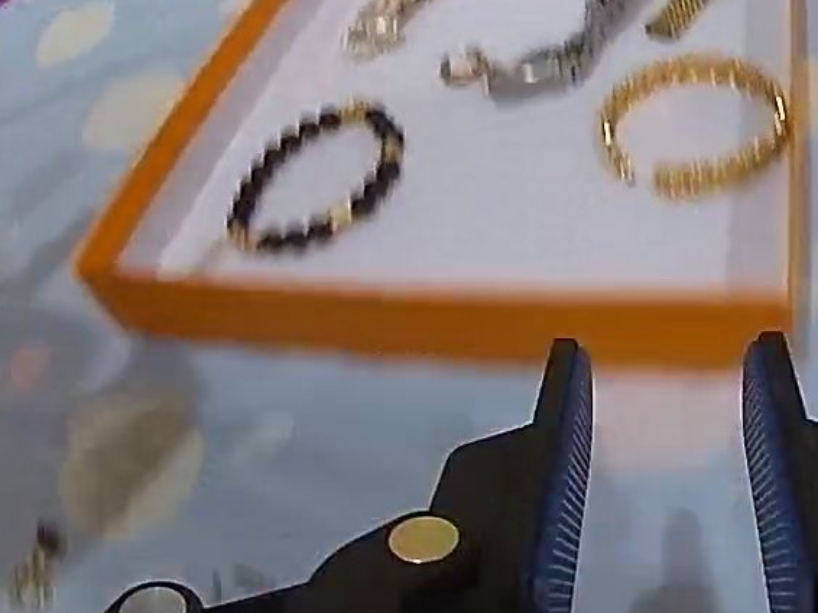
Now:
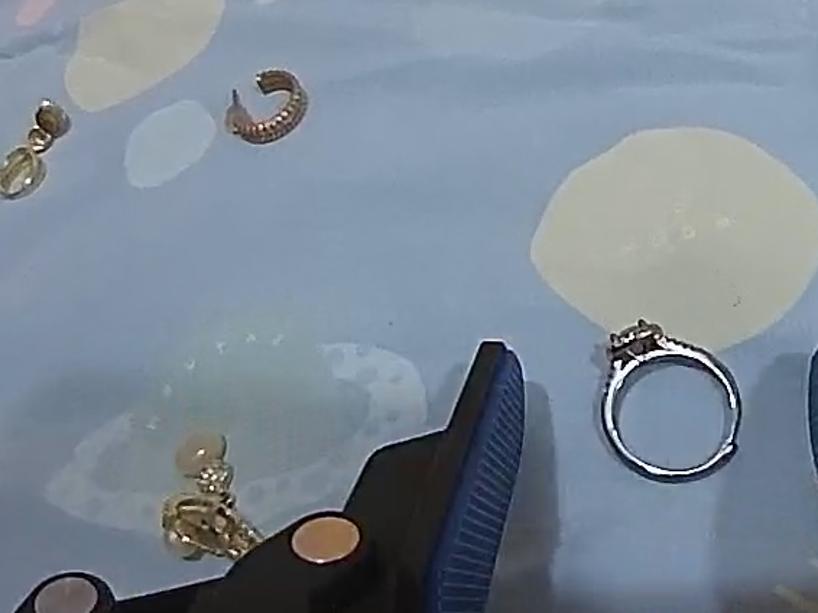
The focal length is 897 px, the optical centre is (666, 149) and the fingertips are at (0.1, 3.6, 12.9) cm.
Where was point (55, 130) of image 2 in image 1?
[55, 550]
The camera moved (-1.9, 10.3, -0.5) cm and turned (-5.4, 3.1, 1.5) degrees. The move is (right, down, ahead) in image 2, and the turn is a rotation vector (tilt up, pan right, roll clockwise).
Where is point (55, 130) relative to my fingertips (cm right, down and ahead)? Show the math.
Match in image 1: (55, 550)
Lens distortion: too large to triangulate
Depth ≈ 19.2 cm
Right of the camera ≈ -15.7 cm
Down from the camera ≈ -0.5 cm
From the fingertips = (right, down, depth) - fingertips = (-15.7, -0.5, 19.2) - (0.1, 3.6, 12.9) = (-15.8, -4.1, 6.3) cm
Is that point where the fingertips would close? no
